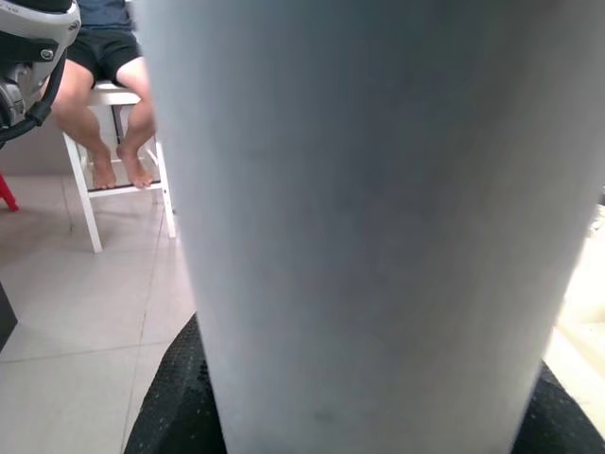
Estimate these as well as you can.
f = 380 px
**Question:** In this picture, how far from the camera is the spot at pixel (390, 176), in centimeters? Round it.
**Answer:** Depth: 5 cm.

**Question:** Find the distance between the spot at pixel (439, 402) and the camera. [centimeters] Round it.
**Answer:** Somewhere near 6 cm.

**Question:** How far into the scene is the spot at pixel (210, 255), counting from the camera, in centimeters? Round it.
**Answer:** Estimated at 6 cm.

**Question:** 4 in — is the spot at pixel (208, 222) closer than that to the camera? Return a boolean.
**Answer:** true

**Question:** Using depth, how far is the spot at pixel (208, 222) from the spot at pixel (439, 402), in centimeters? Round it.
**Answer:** Just about 5 cm.

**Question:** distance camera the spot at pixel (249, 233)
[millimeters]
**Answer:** I'd estimate 58 mm.

